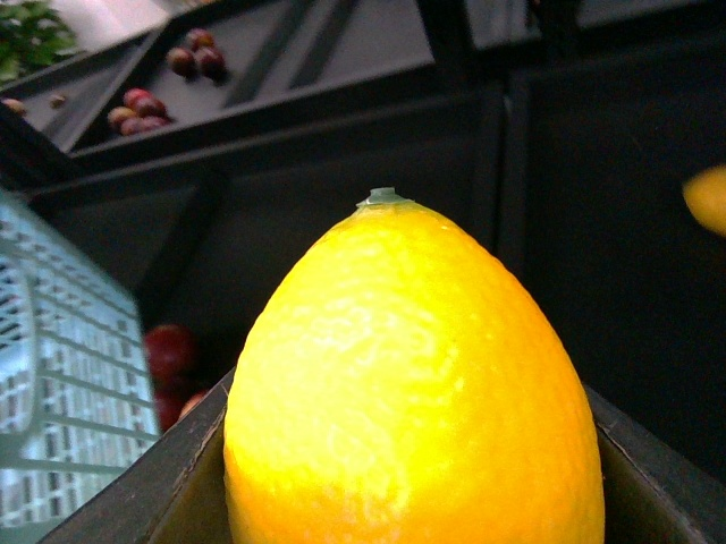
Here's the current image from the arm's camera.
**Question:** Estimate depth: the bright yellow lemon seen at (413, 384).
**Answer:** 0.061 meters or so.

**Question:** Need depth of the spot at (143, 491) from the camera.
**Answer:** It's 0.062 meters away.

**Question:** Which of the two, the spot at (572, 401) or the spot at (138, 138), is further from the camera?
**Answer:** I think the spot at (138, 138).

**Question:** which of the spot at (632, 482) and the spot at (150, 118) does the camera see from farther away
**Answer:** The spot at (150, 118) sits farther back.

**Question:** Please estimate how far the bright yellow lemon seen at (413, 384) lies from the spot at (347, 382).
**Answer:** My estimate is 0.009 meters.

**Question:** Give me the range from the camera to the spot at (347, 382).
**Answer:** 0.062 meters.

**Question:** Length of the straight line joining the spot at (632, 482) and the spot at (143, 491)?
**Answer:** My estimate is 0.072 meters.

